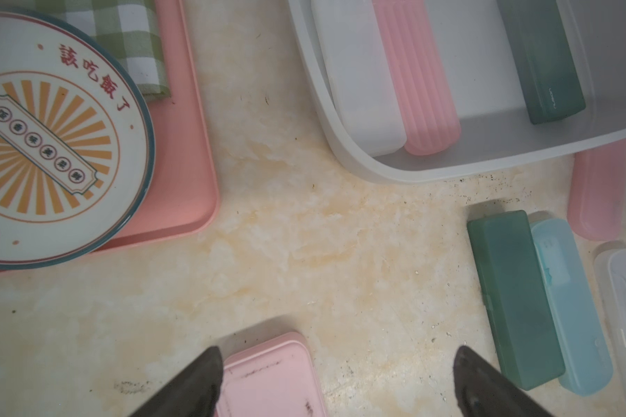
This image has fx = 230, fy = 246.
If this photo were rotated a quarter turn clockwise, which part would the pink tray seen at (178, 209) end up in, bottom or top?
top

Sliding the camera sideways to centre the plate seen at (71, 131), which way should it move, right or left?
left

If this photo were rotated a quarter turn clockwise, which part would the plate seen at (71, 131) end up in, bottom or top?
top

